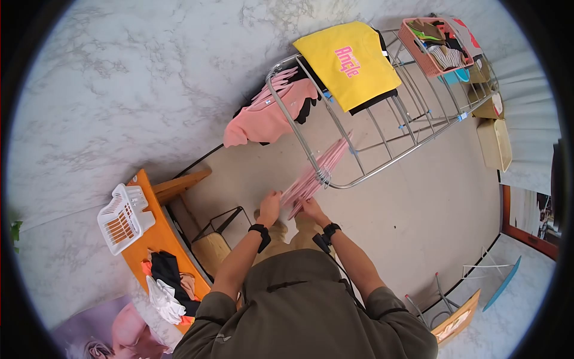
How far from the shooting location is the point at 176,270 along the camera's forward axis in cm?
70.5

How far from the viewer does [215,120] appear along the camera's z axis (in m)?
0.85

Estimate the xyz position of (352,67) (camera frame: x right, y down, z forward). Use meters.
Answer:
(0.203, -0.360, 0.453)

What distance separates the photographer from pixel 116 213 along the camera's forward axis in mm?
660

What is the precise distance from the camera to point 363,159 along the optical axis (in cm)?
129.0

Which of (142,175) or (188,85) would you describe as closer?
(188,85)

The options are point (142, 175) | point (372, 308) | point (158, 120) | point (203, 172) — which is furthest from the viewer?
point (203, 172)

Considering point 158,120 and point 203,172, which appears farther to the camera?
point 203,172

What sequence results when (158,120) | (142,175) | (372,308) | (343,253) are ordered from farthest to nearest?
(142,175) > (158,120) > (343,253) > (372,308)

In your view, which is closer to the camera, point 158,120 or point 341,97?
point 341,97

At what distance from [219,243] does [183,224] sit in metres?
0.58

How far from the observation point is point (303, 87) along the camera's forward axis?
726 mm

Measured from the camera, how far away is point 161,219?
67.8 centimetres

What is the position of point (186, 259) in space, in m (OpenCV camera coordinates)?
(-0.461, 0.342, 0.704)

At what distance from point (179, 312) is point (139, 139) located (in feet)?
2.71

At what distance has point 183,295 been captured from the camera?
68.8cm

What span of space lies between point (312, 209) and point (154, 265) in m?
0.82

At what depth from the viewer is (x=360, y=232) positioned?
4.864 feet

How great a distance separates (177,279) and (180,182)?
58.3cm

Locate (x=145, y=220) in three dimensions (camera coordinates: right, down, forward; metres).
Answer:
(-0.667, 0.167, 0.669)

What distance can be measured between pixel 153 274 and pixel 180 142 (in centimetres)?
70.9

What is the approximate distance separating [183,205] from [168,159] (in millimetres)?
429

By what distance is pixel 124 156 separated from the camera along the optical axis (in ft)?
1.80
